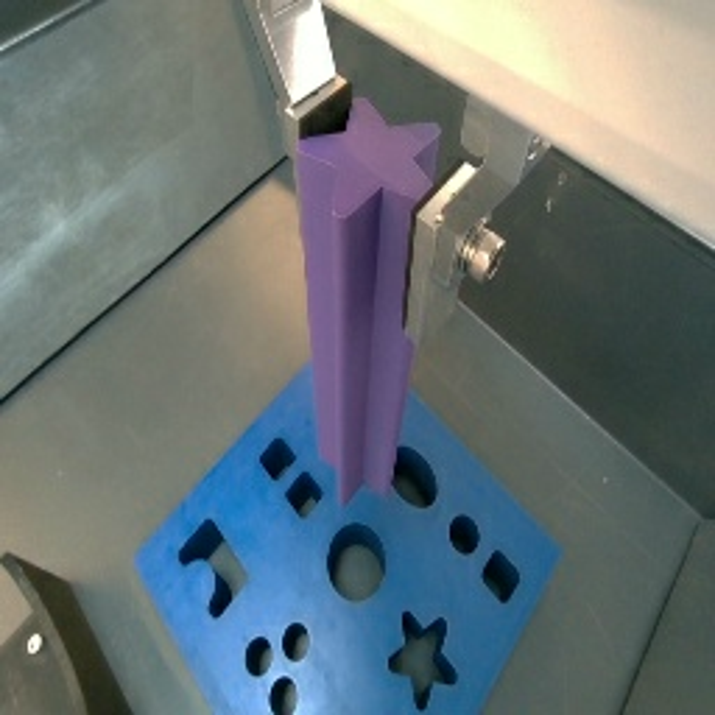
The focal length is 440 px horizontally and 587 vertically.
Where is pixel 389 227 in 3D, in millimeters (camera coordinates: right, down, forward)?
(12, -28, 127)

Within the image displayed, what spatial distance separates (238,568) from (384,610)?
12.9 cm

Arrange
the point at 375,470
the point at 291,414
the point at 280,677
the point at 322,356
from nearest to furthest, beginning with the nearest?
1. the point at 322,356
2. the point at 375,470
3. the point at 280,677
4. the point at 291,414

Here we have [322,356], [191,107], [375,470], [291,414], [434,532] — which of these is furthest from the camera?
[191,107]

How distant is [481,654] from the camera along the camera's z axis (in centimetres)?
28.9

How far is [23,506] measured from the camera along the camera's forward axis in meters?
0.39

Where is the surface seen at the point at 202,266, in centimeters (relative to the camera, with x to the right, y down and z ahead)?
(-16.9, -7.8, 50.0)

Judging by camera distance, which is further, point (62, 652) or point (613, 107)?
point (62, 652)

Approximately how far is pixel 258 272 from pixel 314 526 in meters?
0.25

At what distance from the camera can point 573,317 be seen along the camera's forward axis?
1.252 ft

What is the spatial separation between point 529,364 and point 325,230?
356 mm

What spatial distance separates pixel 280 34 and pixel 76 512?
389 millimetres

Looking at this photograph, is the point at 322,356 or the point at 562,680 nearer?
the point at 322,356

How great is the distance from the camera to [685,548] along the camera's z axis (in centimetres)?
36.0

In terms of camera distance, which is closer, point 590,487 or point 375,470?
point 375,470

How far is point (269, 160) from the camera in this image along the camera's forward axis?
56.2 centimetres

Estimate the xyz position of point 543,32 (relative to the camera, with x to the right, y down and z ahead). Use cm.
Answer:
(3.2, -4.0, 7.1)

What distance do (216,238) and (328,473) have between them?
28.4 centimetres

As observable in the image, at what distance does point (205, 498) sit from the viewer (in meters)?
0.34

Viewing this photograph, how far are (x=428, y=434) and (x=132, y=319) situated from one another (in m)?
0.33

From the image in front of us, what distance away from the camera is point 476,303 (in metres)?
0.46

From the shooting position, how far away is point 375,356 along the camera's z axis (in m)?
0.16

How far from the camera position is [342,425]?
18.0 cm
